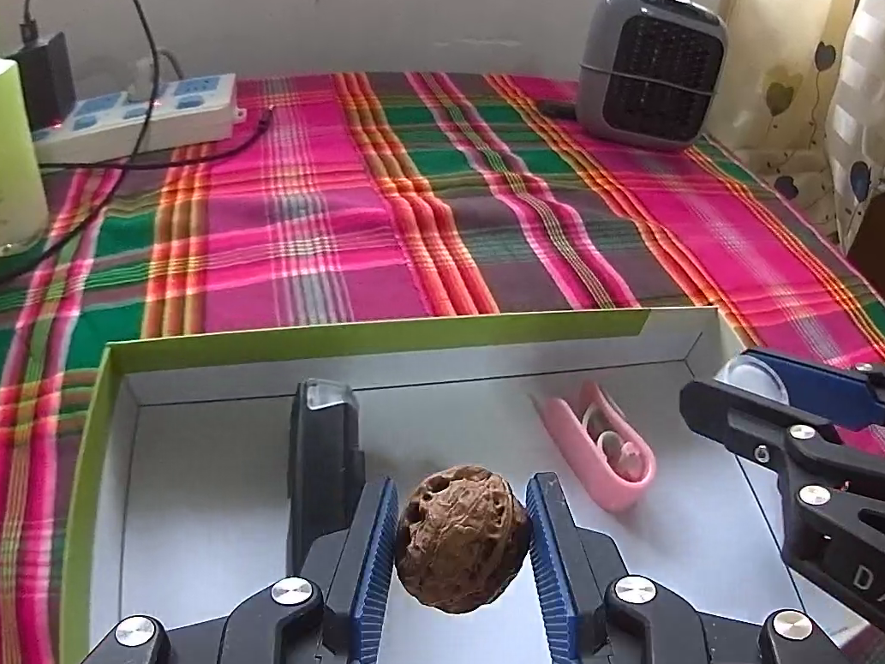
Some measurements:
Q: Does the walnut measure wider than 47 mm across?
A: No
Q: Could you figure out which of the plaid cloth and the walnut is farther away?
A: The plaid cloth
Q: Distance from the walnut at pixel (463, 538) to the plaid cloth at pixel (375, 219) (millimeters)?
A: 201 mm
